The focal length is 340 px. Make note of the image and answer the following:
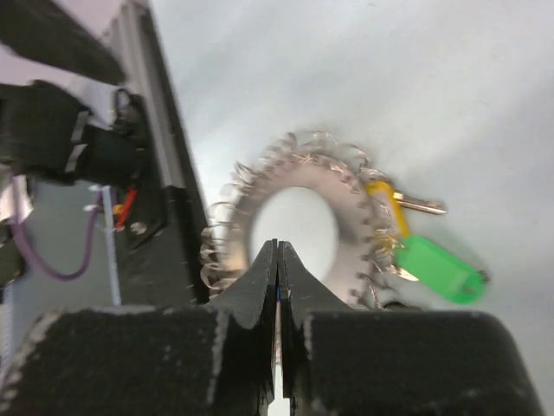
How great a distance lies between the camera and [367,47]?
0.25m

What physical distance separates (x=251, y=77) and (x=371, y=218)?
187 millimetres

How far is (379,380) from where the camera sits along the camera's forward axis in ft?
0.10

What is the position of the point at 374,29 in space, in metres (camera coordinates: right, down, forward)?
(0.070, -0.136, 0.252)

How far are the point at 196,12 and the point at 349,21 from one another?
0.23m

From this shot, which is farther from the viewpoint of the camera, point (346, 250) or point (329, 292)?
point (346, 250)

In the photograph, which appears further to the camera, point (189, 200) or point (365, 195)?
point (189, 200)

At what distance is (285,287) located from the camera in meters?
0.09

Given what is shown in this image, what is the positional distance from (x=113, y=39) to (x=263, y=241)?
0.45 meters

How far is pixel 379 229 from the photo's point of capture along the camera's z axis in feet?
0.73

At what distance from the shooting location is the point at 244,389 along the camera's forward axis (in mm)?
52

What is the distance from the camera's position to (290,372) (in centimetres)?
5.6

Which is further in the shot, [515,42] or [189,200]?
[189,200]

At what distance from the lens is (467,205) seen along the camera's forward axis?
19.5cm

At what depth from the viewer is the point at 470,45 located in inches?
8.21

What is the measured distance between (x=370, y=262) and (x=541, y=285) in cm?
9.1

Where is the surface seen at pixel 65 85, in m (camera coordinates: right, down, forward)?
(-0.397, -0.229, 0.616)
